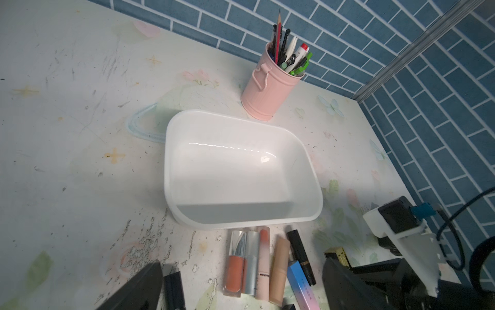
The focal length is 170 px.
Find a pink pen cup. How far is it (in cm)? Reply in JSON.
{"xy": [270, 85], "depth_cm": 34.2}
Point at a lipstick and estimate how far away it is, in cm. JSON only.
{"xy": [293, 235], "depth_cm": 29.4}
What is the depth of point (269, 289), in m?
0.24
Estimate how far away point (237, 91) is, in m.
0.42
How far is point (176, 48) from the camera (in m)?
0.40
